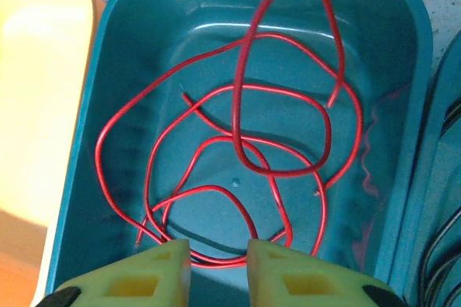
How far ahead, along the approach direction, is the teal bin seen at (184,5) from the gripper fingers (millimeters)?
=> 142 millimeters or so.
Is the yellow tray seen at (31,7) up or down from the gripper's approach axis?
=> Go up.
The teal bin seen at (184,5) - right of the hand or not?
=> Nope.
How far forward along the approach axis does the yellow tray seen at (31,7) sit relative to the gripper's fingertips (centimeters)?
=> That'd be 20.4 centimeters.
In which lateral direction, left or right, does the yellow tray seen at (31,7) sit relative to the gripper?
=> From what I can see, left.
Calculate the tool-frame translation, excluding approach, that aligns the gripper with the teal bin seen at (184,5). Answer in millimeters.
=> The gripper should go 21 millimeters left and 65 millimeters up.
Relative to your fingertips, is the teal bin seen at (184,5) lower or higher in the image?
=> The teal bin seen at (184,5) is higher in the image.
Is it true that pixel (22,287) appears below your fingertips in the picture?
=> Yep.
